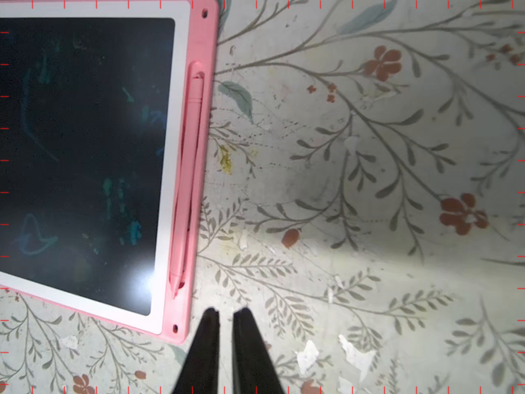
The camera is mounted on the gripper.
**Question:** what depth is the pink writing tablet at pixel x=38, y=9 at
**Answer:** 179 mm from the camera.

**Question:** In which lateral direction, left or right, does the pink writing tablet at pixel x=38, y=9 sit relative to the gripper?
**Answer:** Left.

